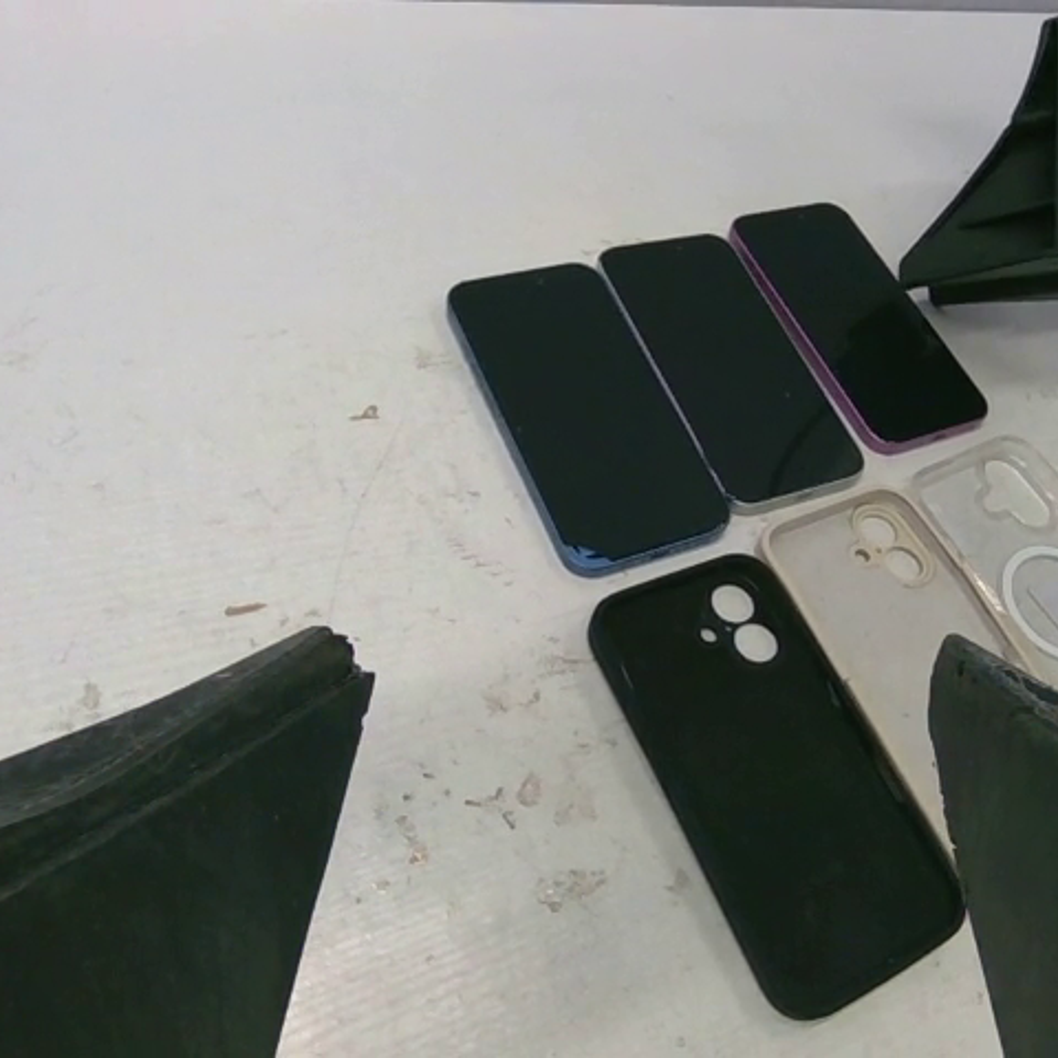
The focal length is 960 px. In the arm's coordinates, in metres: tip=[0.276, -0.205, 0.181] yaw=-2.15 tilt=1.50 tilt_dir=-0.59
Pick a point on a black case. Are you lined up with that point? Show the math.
Black case: at (807, 832)
Spot straight below the gripper: (508, 913)
Offset right in the picture ≈ 0.095 m
Offset up in the picture ≈ 0.031 m
Picture right, in the arm's axes = (cos(yaw), sin(yaw)) = (cos(-2.15), sin(-2.15)) = (-0.547, -0.837)
Picture up, in the arm's axes = (-sin(yaw), cos(yaw)) = (0.837, -0.547)
Move = offset right × picture right + offset up × picture up = 0.095 × (-0.547, -0.837) + 0.031 × (0.837, -0.547) = (-0.026, -0.096) m
New position = tip + move = (0.276, -0.205) + (-0.026, -0.096) = (0.250, -0.301) m
Distance to move = √((-0.026)² + (-0.096)²) = 0.099 m
Lined up (within 0.02 m)? 0.099 ≥ 0.02, so no
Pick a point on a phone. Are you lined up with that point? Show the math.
Phone: at (884, 364)
Spot straight below the gripper: (508, 913)
Offset right in the picture ≈ 0.144 m
Offset up in the picture ≈ 0.249 m
Picture right, in the arm's axes = (cos(yaw), sin(yaw)) = (cos(-2.15), sin(-2.15)) = (-0.547, -0.837)
Picture up, in the arm's axes = (-sin(yaw), cos(yaw)) = (0.837, -0.547)
Move = offset right × picture right + offset up × picture up = 0.144 × (-0.547, -0.837) + 0.249 × (0.837, -0.547) = (0.130, -0.257) m
New position = tip + move = (0.276, -0.205) + (0.130, -0.257) = (0.406, -0.462) m
Distance to move = √(0.130² + (-0.257)²) = 0.288 m
Lined up (within 0.02 m)? 0.288 ≥ 0.02, so no
